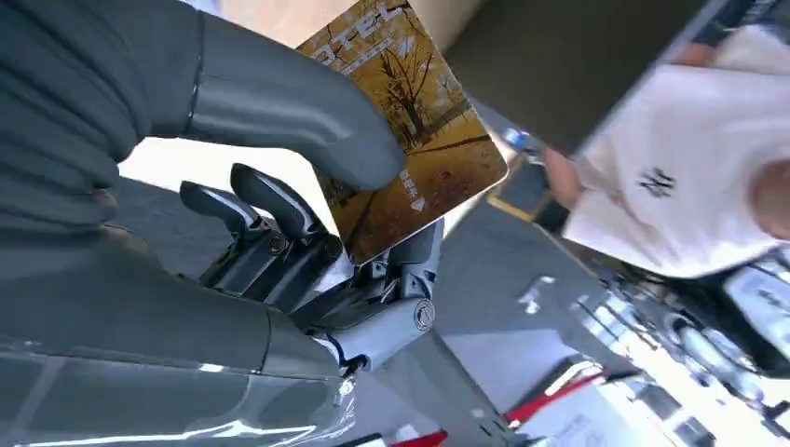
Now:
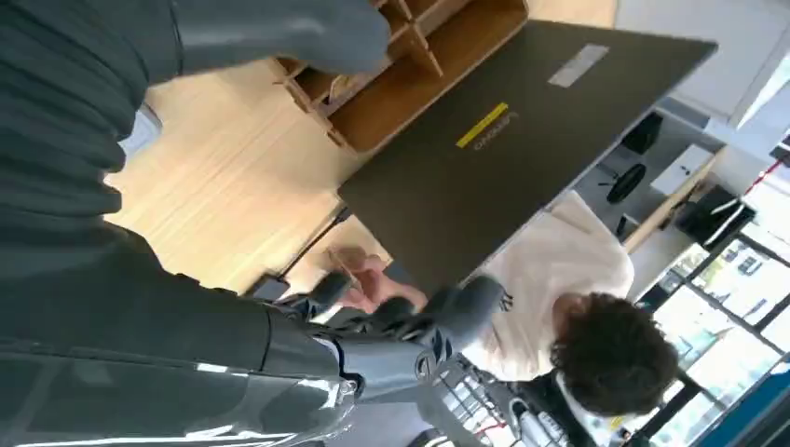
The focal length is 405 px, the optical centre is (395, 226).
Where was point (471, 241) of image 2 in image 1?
[615, 67]
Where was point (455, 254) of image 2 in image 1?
[592, 91]
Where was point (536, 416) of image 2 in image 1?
[702, 333]
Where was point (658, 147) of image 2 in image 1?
out of view
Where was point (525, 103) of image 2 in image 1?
out of view
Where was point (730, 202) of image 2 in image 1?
out of view
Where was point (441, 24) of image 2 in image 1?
out of view
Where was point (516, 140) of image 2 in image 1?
out of view
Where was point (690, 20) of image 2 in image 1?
out of view
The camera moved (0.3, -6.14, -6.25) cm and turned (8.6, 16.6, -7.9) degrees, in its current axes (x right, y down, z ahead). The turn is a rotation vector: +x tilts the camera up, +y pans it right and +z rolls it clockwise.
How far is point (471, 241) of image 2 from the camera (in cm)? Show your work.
In image 1: (615, 67)
Lens distortion: small
With the camera's turn undone = (615, 67) rotated by (-8.6, -16.6, 7.9) degrees = (488, 166)
Shift in y = 166 − 241 = -75 px
Pixels from centre = 166 − 226 = -60 px
Depth = (focal length × move down − pixels from centre × move ahead) / shift = (405 × (-6.14) − (-60) × (-6.25)) / (-75) = (-2486.7 − 375) / (-75) = -2861.7 / (-75) = 38.2 cm
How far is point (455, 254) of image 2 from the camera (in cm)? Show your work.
In image 1: (592, 91)
Lens distortion: small
With the camera's turn undone = (592, 91) rotated by (-8.6, -16.6, 7.9) degrees = (468, 182)
Shift in y = 182 − 254 = -72 px
Pixels from centre = 182 − 226 = -44 px
Depth = (focal length × move down − pixels from centre × move ahead) / shift = (405 × (-6.14) − (-44) × (-6.25)) / (-72) = (-2486.7 − 275) / (-72) = -2761.7 / (-72) = 38.4 cm
